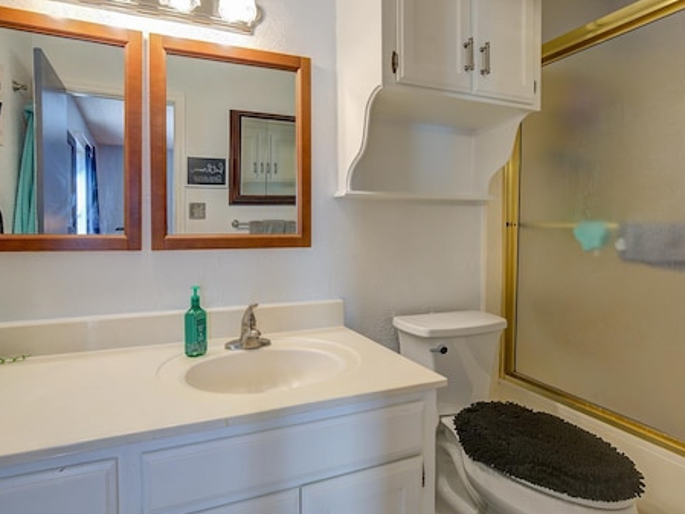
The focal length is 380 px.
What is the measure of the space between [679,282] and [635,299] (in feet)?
0.50

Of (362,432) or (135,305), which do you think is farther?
(135,305)

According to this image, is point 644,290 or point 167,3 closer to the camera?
point 167,3

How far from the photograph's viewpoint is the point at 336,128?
4.49 ft

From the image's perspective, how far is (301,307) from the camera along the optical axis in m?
1.32

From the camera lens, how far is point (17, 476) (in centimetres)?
58

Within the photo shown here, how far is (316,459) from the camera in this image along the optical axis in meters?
0.83

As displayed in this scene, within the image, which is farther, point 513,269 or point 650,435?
point 513,269

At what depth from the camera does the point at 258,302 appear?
1280 mm

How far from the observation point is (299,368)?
119 cm

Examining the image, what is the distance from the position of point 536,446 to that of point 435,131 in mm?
1108

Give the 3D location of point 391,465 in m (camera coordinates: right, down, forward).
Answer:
(0.10, 0.49, 0.93)

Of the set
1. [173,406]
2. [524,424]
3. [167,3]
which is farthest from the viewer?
[524,424]

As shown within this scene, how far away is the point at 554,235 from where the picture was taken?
176 centimetres

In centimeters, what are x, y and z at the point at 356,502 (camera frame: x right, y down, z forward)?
(2, 55, 89)

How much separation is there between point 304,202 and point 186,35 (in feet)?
2.13

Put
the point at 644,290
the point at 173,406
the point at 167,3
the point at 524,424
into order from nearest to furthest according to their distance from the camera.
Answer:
the point at 173,406 → the point at 167,3 → the point at 524,424 → the point at 644,290

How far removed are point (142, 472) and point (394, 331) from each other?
3.39ft

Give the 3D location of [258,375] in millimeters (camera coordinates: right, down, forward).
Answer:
(-266, 361, 1150)

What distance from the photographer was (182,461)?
70 cm

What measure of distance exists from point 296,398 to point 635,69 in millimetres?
1695

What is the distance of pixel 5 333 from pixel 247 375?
2.20 feet

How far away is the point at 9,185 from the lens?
0.92m
